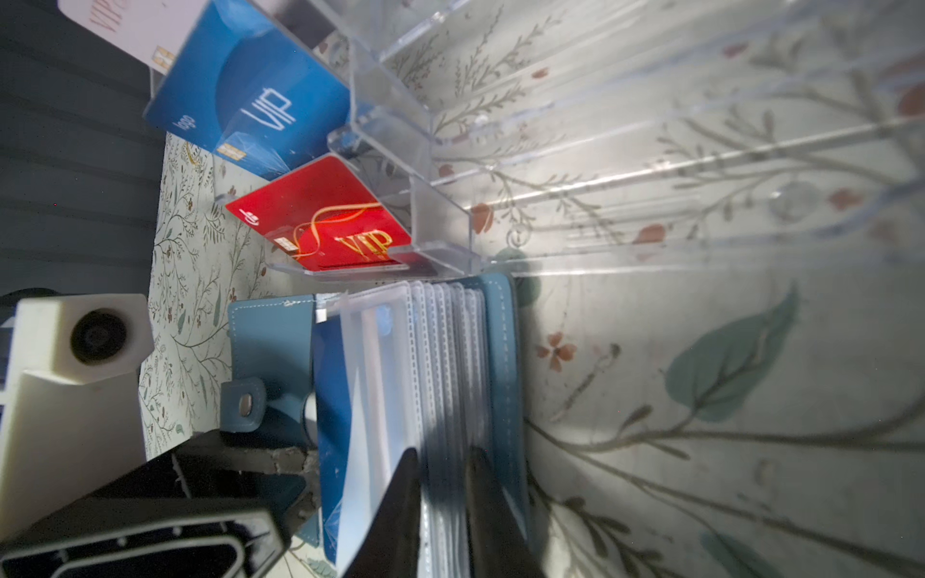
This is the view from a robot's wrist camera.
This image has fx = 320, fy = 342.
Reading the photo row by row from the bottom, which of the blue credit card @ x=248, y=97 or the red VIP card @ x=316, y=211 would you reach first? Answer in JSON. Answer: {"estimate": "the red VIP card"}
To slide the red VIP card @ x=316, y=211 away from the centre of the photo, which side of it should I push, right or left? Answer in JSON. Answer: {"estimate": "right"}
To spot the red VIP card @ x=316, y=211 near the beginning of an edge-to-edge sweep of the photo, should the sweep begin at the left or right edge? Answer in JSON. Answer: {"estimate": "left"}
